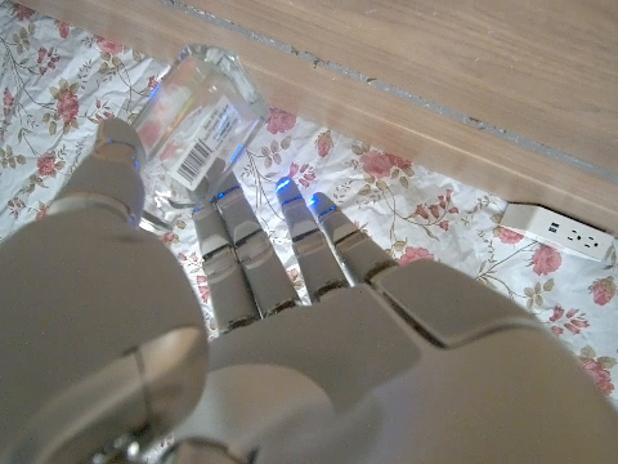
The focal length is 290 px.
How far away does the spot at (285, 259) sit from the point where this was shot? Reply in plain English.
58.5 cm.

I'd like to know the distance between the spot at (30, 115) and the spot at (574, 66). Reply in plain English.
approx 85.7 cm

Tell me the distance between the camera and the spot at (30, 115). Reply in plain English.
Approximately 56.4 cm.

Compare the spot at (589, 145) with the spot at (550, 241): which one is closer to the camera? Reply in plain English.
The spot at (589, 145) is closer to the camera.

Is the separation between the spot at (428, 22) and the camera under 10 cm?
No

